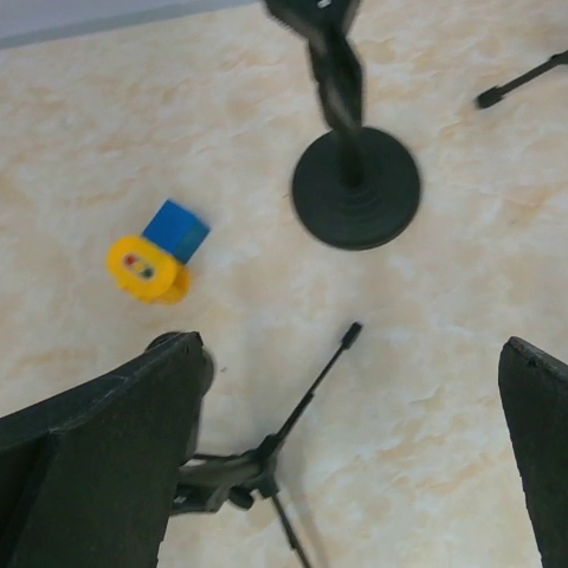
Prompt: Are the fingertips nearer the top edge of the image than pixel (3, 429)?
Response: yes

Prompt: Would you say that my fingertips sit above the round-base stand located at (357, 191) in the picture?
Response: no

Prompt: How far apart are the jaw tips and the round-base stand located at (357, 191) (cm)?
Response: ~28.4 cm

